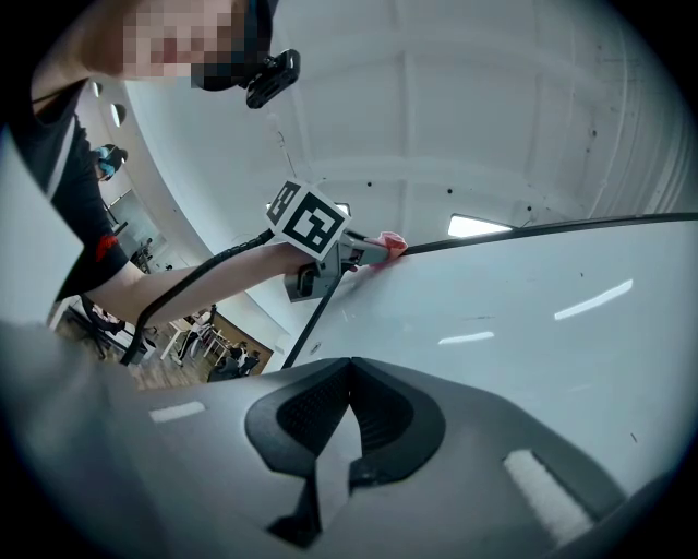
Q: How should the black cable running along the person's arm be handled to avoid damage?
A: Avoid kinking or pulling it.
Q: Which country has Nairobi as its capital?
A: Nairobi is the capital of Kenya.
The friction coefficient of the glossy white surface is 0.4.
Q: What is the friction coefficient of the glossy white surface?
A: The friction coefficient of the glossy white surface is 0.4.
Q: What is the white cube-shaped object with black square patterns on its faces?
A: It is a cube of visual tracking markers.
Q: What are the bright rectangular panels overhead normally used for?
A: Lighting the room.
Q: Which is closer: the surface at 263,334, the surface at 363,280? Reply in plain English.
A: The closer one is the surface at 363,280.
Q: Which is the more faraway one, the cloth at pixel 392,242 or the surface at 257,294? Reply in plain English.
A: The surface at 257,294.
